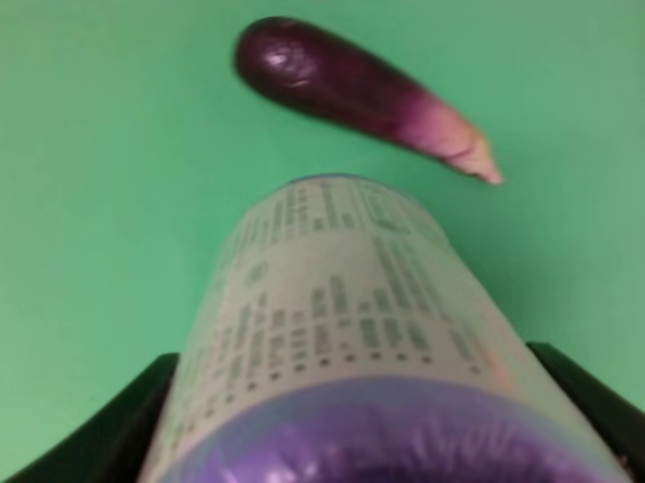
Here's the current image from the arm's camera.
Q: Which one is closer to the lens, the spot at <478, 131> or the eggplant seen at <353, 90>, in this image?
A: eggplant seen at <353, 90>
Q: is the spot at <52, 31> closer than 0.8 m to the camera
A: yes
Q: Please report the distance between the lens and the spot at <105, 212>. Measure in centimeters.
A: 32.3
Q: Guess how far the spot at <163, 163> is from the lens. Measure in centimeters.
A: 33.1
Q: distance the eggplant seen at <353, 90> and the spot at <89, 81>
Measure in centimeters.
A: 13.7
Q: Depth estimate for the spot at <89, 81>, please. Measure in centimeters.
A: 32.2
